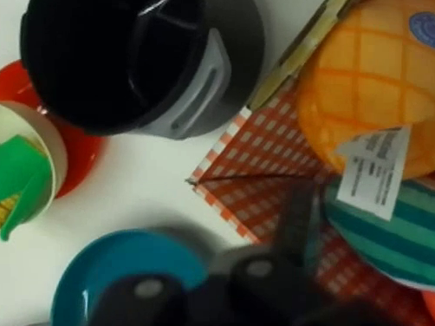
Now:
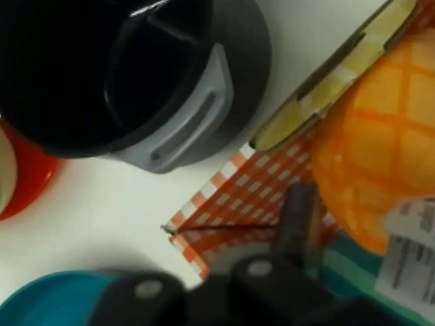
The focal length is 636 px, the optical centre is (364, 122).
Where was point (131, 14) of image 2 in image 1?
[141, 12]
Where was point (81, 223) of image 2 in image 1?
[125, 192]
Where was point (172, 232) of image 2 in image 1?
[195, 183]
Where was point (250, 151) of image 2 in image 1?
[248, 112]
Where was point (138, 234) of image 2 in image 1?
[169, 195]
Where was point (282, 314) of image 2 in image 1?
on the gripper
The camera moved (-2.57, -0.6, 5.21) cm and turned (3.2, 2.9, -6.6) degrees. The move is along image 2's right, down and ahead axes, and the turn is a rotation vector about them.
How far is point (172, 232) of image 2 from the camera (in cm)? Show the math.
In image 1: (195, 183)
Lens distortion: small
With the camera's turn undone = (195, 183) rotated by (-3.2, -2.9, 6.6) degrees = (151, 198)
Disparity in y = 198 - 232 = -34 px
Pixels from centre = 198 - 122 = 76 px
Depth = (focal length * move down - pixels from centre * move ahead) / disparity = (636 * (-0.6) - 76 * 5.21) / (-34) = (-381.6 - 395.96) / (-34) = -777.56 / (-34) = 22.9 cm
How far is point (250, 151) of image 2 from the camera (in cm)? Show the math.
In image 1: (248, 112)
Lens distortion: small
With the camera's turn undone = (248, 112) rotated by (-3.2, -2.9, 6.6) degrees = (214, 132)
Disparity in x = 214 - 250 = -36 px
Pixels from centre = 214 - 364 = -150 px
Depth = (focal length * move right - pixels from centre * move ahead) / disparity = (636 * (-2.57) - (-150) * 5.21) / (-36) = (-1634.52 - (-781.5)) / (-36) = -853.02 / (-36) = 23.7 cm
